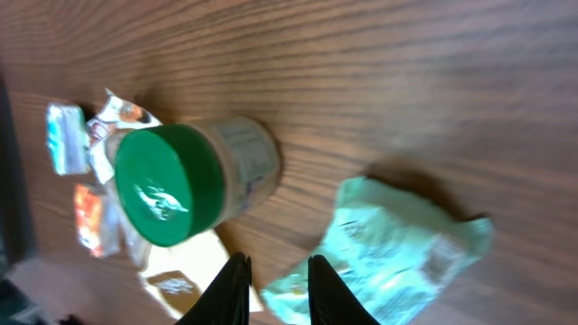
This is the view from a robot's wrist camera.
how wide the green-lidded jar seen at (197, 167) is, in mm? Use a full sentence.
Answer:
The true width of the green-lidded jar seen at (197, 167) is 59 millimetres.
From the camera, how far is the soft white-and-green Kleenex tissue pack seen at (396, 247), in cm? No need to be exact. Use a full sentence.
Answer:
Seen from the camera, the soft white-and-green Kleenex tissue pack seen at (396, 247) lies at a depth of 14 centimetres.
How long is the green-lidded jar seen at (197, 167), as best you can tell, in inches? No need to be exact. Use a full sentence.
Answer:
The actual length of the green-lidded jar seen at (197, 167) is close to 4 inches.
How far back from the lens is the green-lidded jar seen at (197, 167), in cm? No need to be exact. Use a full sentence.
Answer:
Measured from the camera, the green-lidded jar seen at (197, 167) is 15 centimetres away.
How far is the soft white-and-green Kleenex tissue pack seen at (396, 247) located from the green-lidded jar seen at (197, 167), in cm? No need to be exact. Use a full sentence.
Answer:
Going straight from the soft white-and-green Kleenex tissue pack seen at (396, 247) to the green-lidded jar seen at (197, 167) covers 10 centimetres.
